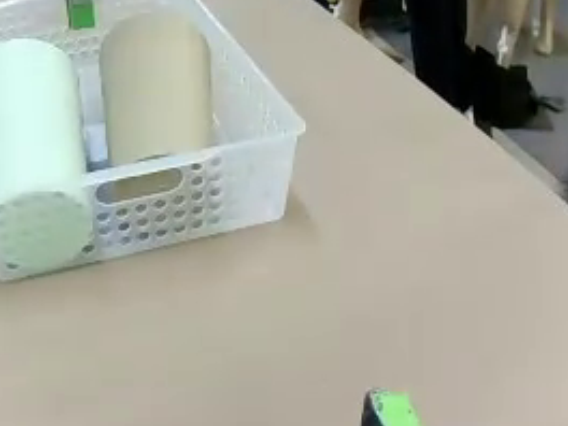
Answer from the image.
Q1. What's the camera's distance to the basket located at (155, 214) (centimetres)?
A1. about 46.5 centimetres

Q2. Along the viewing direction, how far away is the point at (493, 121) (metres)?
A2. about 2.402 metres

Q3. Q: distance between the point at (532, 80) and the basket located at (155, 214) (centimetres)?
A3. about 246.3 centimetres

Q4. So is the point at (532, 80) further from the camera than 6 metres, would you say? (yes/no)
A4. no

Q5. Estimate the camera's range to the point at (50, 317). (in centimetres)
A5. about 43.5 centimetres

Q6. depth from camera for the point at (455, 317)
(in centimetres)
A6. about 43.5 centimetres

